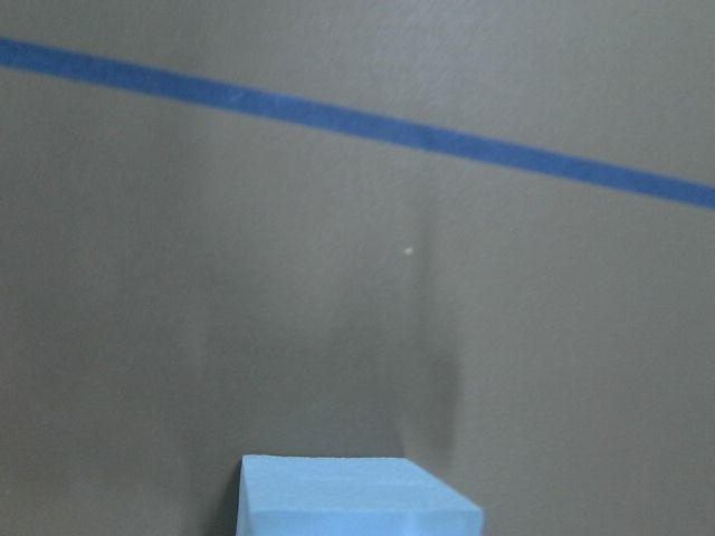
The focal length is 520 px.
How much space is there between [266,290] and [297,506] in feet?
0.256

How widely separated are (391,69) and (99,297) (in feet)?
0.453

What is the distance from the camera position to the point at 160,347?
179mm

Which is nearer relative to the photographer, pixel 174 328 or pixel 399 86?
pixel 174 328

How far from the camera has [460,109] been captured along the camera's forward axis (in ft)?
0.691

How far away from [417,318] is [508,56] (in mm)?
117

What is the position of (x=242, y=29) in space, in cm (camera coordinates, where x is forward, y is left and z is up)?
(19.5, 4.3, 9.1)

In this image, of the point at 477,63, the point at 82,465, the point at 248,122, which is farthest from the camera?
the point at 477,63

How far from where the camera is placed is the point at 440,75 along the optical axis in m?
0.210

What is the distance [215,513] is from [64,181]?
0.410 ft

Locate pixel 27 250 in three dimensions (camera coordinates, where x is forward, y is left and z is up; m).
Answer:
(0.174, 0.111, 0.007)

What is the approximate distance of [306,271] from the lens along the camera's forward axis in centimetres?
19.2

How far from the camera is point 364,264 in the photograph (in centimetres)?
19.7

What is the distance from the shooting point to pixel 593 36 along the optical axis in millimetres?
226

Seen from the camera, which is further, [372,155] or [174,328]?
[372,155]

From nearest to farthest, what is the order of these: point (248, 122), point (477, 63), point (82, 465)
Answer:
1. point (82, 465)
2. point (248, 122)
3. point (477, 63)

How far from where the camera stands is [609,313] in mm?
215

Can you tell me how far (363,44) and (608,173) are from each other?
116mm

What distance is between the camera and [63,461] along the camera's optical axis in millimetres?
169

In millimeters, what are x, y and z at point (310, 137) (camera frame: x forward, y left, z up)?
(197, 18, 50)

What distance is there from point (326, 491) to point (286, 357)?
53 mm

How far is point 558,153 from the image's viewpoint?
0.217 meters

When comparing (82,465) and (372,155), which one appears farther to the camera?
(372,155)
